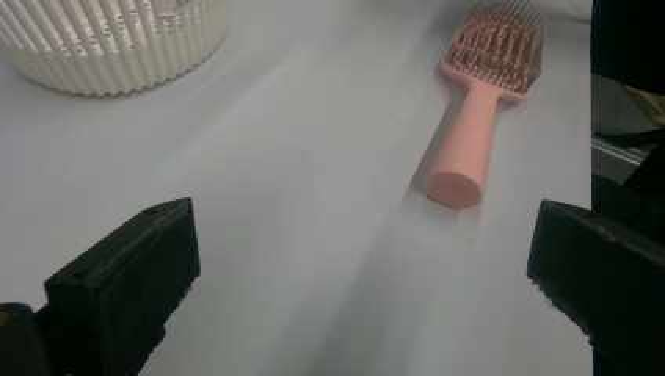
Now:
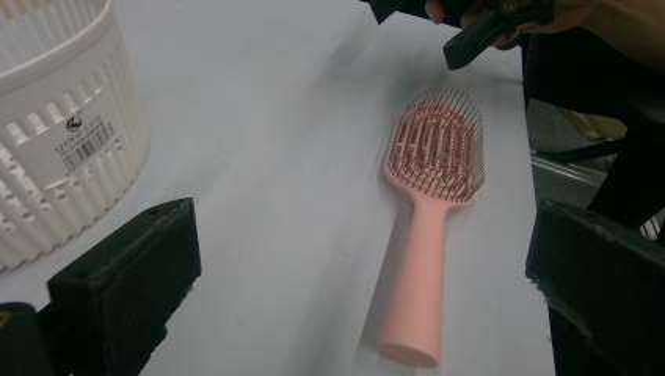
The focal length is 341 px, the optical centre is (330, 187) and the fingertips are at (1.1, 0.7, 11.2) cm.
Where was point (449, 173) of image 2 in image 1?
[505, 67]
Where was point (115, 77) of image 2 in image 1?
out of view
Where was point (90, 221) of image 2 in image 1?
[173, 75]
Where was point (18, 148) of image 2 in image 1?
out of view
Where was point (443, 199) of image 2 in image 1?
[496, 86]
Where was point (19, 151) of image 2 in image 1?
out of view
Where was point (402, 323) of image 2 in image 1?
[452, 154]
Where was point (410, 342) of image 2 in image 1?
[457, 168]
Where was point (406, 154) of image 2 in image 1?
[464, 53]
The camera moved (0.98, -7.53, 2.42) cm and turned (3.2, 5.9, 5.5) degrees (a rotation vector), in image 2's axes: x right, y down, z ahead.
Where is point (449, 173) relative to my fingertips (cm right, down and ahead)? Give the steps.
Same point in image 1: (505, 67)
Lens distortion: small
Without the rotation = (505, 67) rotated by (-3.2, -5.9, -5.5) degrees = (450, 79)
Shift in y = 79 - 173 = -94 px
Pixels from centre = 79 - 187 = -108 px
Depth = (focal length · move down - pixels from centre · move ahead) / shift = (341 · (-7.53) - (-108) · 2.42) / (-94) = (-2567.73 - (-261.36)) / (-94) = -2306.37 / (-94) = 24.5 cm
Right of the camera = (x - centre x) · depth / focal length = (449 - 330) · 24.5 / 341 = 8.5 cm
Down from the camera = (y - centre y) · depth / focal length = (173 - 187) · 24.5 / 341 = -1.0 cm
Offset = (right, down, depth) - fingertips = (8.5, -1.0, 24.5) - (1.1, 0.7, 11.2) = (7.4, -1.7, 13.3) cm
Between the fingers? no
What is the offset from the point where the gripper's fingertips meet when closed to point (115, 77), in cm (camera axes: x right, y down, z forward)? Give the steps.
Same point in image 1: out of view, so can't triangulate
Depth ≈ 17.7 cm
Right of the camera ≈ -11.3 cm
Down from the camera ≈ -5.8 cm
Offset = (right, down, depth) - fingertips = (-11.3, -5.8, 17.7) - (1.1, 0.7, 11.2) = (-12.4, -6.5, 6.5) cm
Between the fingers? no
